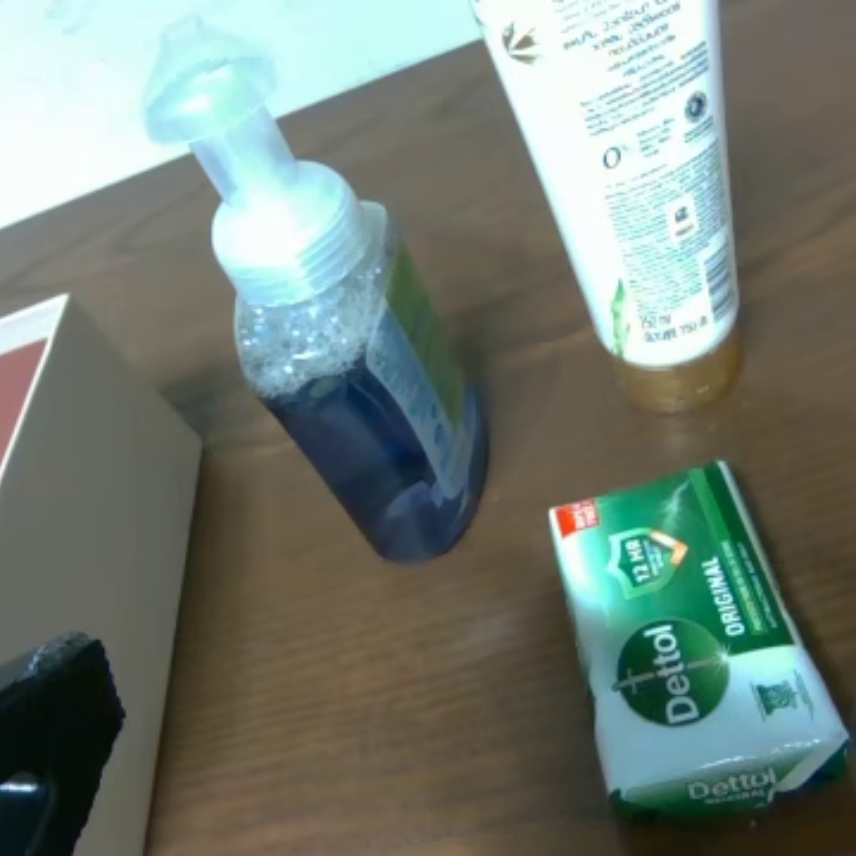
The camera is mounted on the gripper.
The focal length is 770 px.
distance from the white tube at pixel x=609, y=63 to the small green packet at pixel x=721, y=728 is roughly 16 centimeters
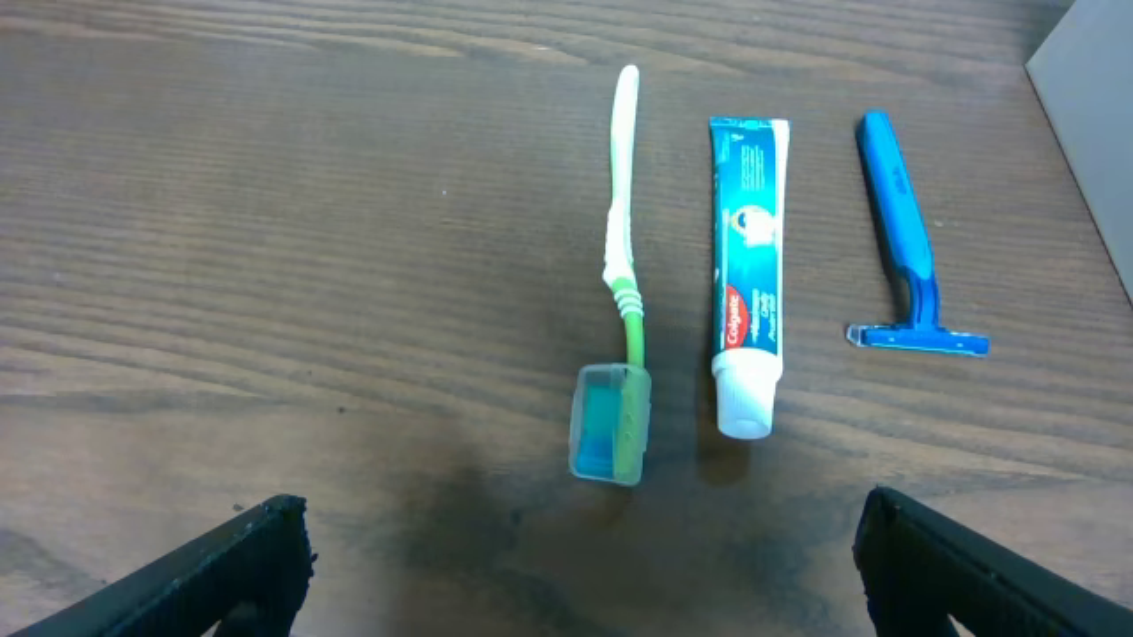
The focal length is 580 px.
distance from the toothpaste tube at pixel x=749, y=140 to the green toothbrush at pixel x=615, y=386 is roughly 12 centimeters
